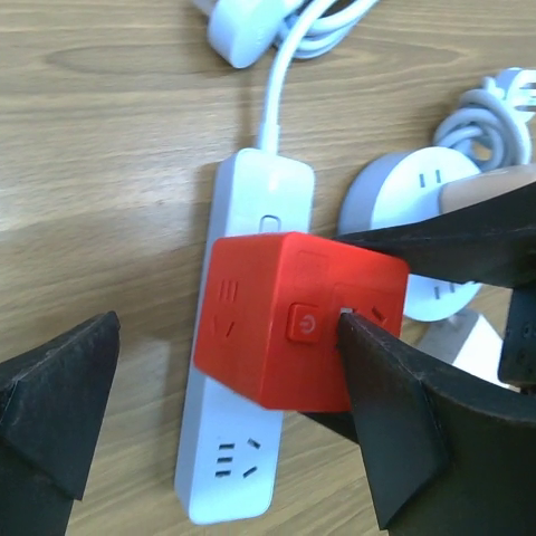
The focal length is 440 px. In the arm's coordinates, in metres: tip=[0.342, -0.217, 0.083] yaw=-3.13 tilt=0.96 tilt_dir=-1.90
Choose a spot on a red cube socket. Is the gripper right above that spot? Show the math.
Red cube socket: pixel (278, 289)
Spot straight below the gripper: (170, 307)
Error right in the image ≈ 0.011 m
Error up in the image ≈ 0.011 m
Image right, in the arm's axes = (cos(yaw), sin(yaw)) = (cos(-3.13), sin(-3.13)) = (-1.000, -0.012)
Image up, in the arm's axes = (-sin(yaw), cos(yaw)) = (0.012, -1.000)
Move = error right × image right + error up × image up = 0.011 × (-1.000, -0.012) + 0.011 × (0.012, -1.000) = (-0.011, -0.011) m
New position = tip + move = (0.342, -0.217) + (-0.011, -0.011) = (0.331, -0.228) m
Length of the move = √((-0.011)² + (-0.011)²) = 0.016 m
Lined up (within 0.02 m)? 0.016 < 0.02, so yes
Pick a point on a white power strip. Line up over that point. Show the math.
White power strip: pixel (226, 469)
Spot straight below the gripper: (170, 307)
Error right in the image ≈ 0.018 m
Error up in the image ≈ -0.075 m
Image right, in the arm's axes = (cos(yaw), sin(yaw)) = (cos(-3.13), sin(-3.13)) = (-1.000, -0.012)
Image up, in the arm's axes = (-sin(yaw), cos(yaw)) = (0.012, -1.000)
Move = error right × image right + error up × image up = 0.018 × (-1.000, -0.012) + (-0.075) × (0.012, -1.000) = (-0.019, 0.075) m
New position = tip + move = (0.342, -0.217) + (-0.019, 0.075) = (0.323, -0.142) m
Length of the move = √((-0.019)² + 0.075²) = 0.077 m
Already lined up (within 0.02 m)? 0.077 ≥ 0.02, so no
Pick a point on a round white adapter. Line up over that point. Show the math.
Round white adapter: pixel (394, 192)
Spot straight below the gripper: (170, 307)
Error right in the image ≈ 0.114 m
Error up in the image ≈ 0.059 m
Image right, in the arm's axes = (cos(yaw), sin(yaw)) = (cos(-3.13), sin(-3.13)) = (-1.000, -0.012)
Image up, in the arm's axes = (-sin(yaw), cos(yaw)) = (0.012, -1.000)
Move = error right × image right + error up × image up = 0.114 × (-1.000, -0.012) + 0.059 × (0.012, -1.000) = (-0.113, -0.060) m
New position = tip + move = (0.342, -0.217) + (-0.113, -0.060) = (0.229, -0.277) m
Length of the move = √((-0.113)² + (-0.060)²) = 0.128 m
Already lined up (within 0.02 m)? 0.128 ≥ 0.02, so no
